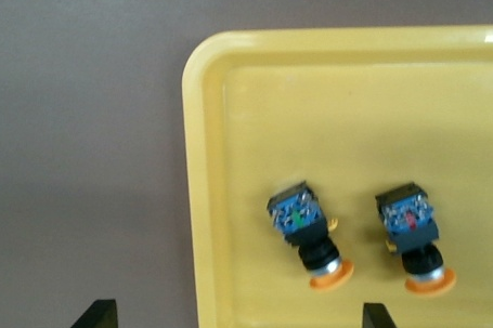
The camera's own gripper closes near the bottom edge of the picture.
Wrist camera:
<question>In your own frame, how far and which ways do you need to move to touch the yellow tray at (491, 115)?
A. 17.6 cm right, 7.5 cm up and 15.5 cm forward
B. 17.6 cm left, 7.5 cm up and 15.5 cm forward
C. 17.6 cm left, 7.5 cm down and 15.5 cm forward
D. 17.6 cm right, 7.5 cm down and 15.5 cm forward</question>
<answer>A.</answer>
